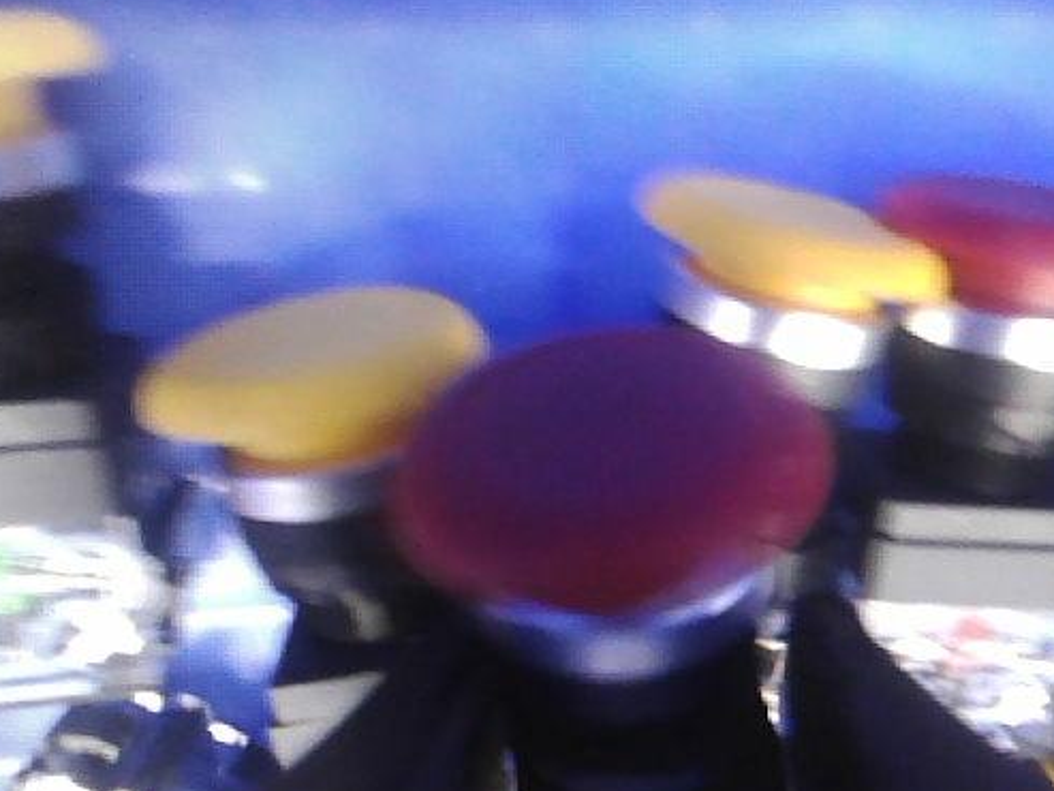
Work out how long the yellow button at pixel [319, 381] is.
0.040 metres
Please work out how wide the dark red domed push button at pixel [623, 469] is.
0.041 metres
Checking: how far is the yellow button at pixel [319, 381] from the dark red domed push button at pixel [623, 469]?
0.042 metres
